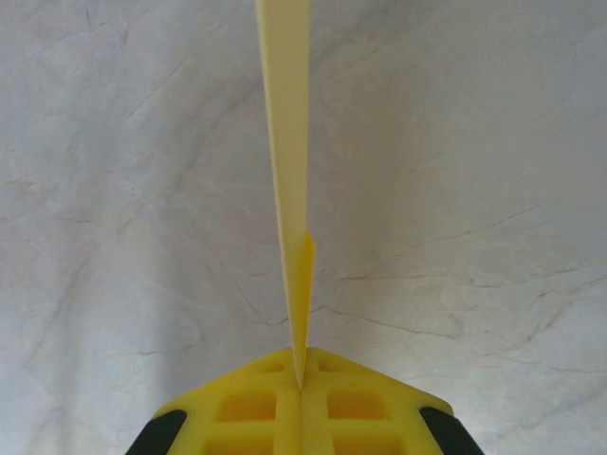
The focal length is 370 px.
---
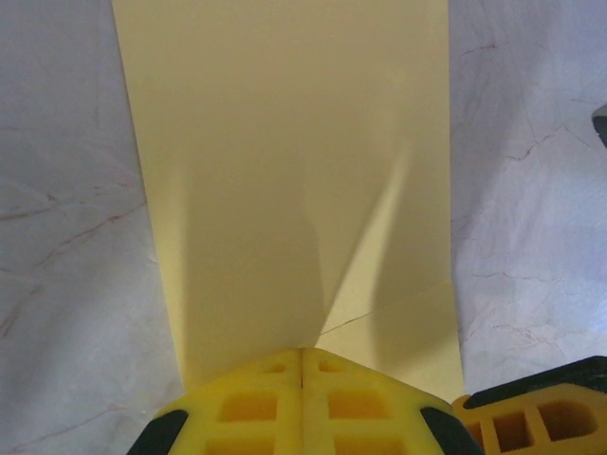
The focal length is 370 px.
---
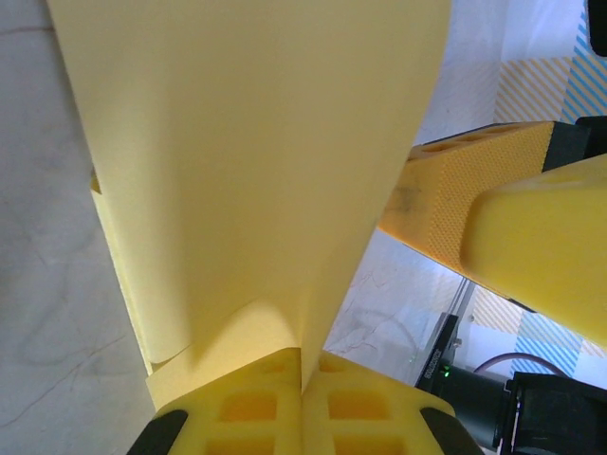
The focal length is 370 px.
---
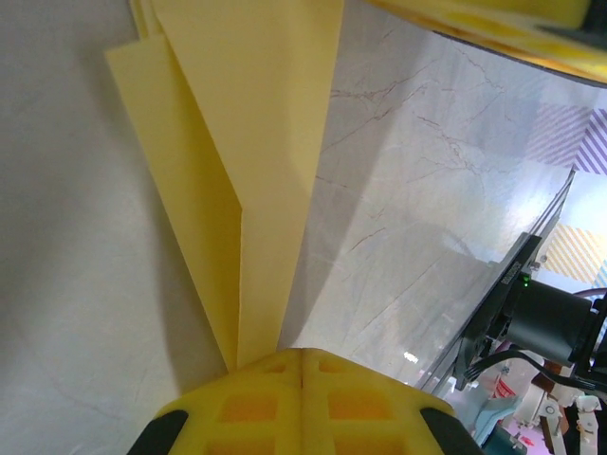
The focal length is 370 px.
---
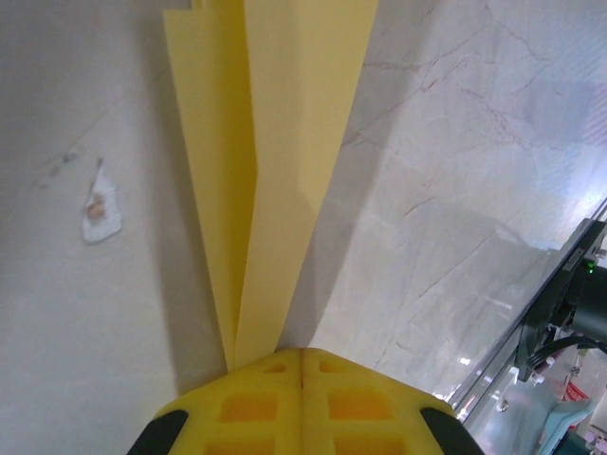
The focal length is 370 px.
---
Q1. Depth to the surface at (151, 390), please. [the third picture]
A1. Its depth is about 3.2 inches.

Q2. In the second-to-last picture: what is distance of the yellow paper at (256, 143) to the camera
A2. I'd say 2.4 inches.

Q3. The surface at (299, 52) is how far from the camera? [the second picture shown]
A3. Its depth is about 3.5 inches.

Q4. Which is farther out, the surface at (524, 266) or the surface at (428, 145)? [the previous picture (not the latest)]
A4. The surface at (524, 266), I'd say.

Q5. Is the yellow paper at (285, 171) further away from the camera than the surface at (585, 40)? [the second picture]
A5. Nope.

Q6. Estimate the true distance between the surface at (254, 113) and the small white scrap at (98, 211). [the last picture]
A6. ~1.1 inches

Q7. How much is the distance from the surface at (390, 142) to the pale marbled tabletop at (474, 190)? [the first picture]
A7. Just about 1.6 inches.

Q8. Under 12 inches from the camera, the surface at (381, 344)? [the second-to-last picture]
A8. Yep.

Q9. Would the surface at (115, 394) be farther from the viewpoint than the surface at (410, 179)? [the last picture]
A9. Nope.

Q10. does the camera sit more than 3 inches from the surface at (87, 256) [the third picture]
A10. Nope.

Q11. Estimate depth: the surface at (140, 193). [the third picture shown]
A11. 2.7 inches from the camera.

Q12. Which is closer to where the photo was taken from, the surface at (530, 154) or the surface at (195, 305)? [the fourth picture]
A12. The surface at (195, 305), I think.

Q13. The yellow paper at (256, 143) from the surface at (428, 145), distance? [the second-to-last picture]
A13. ~3.1 inches

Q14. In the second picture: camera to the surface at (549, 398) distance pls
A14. That's 3.4 inches.

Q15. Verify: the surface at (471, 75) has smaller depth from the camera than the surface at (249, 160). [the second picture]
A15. Nope.

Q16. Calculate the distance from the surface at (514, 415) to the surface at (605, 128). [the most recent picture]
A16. approx 11.2 inches

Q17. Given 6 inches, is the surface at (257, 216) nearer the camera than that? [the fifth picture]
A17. Yep.

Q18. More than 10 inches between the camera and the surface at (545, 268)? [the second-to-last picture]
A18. Yep.

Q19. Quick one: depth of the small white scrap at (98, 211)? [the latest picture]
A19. The depth is 2.1 inches.

